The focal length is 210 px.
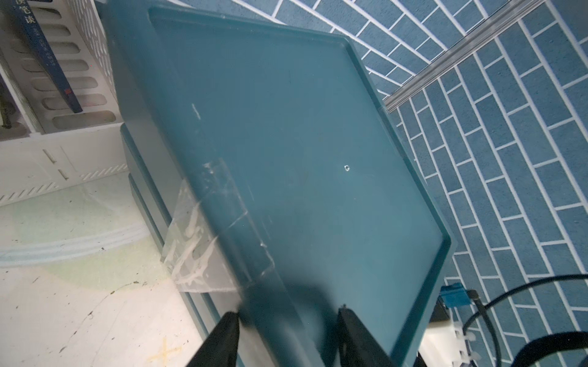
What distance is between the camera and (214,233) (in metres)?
0.073

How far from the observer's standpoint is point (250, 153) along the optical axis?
98mm

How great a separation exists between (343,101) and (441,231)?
0.145 m

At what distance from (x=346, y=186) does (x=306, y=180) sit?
0.111 feet

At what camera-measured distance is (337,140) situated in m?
0.142

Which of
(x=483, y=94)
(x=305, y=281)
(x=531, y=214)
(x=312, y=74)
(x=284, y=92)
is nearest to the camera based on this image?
(x=305, y=281)

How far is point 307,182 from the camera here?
0.372 ft

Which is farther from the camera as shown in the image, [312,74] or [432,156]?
[432,156]

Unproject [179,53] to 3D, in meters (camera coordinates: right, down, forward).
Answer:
(-0.050, -0.059, 0.093)

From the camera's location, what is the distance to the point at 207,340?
0.069 metres

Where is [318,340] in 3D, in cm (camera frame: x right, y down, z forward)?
(1.2, 5.9, 8.7)

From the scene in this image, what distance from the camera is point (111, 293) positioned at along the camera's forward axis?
0.721 feet

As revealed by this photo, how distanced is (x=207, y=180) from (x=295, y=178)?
0.047 m

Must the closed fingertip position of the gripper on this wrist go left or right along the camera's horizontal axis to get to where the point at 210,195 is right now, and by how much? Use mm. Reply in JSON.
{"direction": "left", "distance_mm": 29}

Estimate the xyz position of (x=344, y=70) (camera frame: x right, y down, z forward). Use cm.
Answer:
(5.0, -10.1, 18.2)

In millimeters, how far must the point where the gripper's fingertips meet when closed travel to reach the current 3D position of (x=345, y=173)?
83

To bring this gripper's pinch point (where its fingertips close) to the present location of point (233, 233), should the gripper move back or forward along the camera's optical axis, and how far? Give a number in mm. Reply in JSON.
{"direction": "back", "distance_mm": 21}

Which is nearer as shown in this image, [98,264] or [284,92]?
[284,92]

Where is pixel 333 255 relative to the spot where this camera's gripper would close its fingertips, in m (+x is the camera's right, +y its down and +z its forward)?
(0.023, -0.019, 0.013)

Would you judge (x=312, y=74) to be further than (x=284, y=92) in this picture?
Yes

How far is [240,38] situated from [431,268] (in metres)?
0.203

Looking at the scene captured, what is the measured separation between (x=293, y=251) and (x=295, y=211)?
1.8 centimetres

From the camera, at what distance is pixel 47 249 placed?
205mm

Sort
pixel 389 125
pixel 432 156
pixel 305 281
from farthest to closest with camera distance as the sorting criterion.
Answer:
pixel 432 156
pixel 389 125
pixel 305 281

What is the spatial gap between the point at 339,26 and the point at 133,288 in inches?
20.93

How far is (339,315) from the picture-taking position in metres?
0.091

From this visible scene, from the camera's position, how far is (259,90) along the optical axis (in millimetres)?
114
